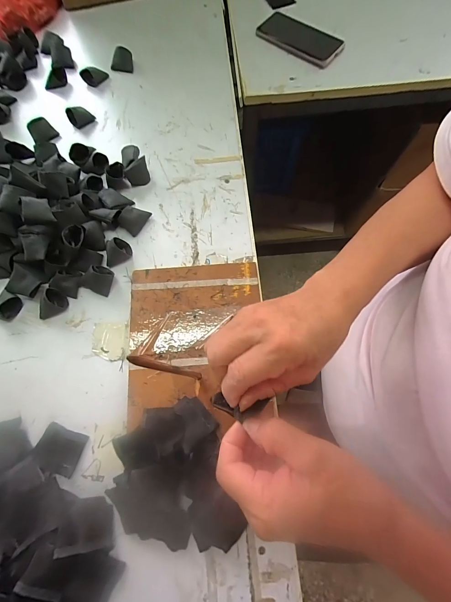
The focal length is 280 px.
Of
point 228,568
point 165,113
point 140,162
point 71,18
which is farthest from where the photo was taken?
point 71,18

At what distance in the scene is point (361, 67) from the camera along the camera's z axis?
633 mm

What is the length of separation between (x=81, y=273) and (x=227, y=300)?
0.729 ft

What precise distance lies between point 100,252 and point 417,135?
76.2cm

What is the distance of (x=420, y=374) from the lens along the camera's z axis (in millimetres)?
238

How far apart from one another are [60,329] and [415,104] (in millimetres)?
795

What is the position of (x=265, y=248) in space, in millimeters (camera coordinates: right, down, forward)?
(163, -214, 1157)

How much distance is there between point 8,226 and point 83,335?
175 millimetres

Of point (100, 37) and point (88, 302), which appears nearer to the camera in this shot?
point (88, 302)

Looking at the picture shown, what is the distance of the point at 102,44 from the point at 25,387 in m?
0.768

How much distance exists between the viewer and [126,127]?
50.4 cm

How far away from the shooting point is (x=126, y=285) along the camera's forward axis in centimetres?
41.0

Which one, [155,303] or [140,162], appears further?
[140,162]

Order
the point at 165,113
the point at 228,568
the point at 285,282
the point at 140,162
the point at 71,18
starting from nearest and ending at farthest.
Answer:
the point at 228,568 < the point at 140,162 < the point at 165,113 < the point at 71,18 < the point at 285,282

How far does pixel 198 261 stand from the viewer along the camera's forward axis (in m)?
0.424

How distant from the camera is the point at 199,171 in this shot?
1.551ft

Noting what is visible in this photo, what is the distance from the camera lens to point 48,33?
0.551m

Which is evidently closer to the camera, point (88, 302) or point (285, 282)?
point (88, 302)

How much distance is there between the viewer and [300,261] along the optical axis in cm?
126.4

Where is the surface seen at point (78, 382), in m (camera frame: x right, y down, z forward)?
(-0.193, 0.107, 0.372)

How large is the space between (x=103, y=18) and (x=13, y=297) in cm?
66.8

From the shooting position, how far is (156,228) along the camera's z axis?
43.8cm

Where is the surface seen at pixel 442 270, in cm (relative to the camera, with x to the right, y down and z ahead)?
(16.9, -2.4, 22.1)
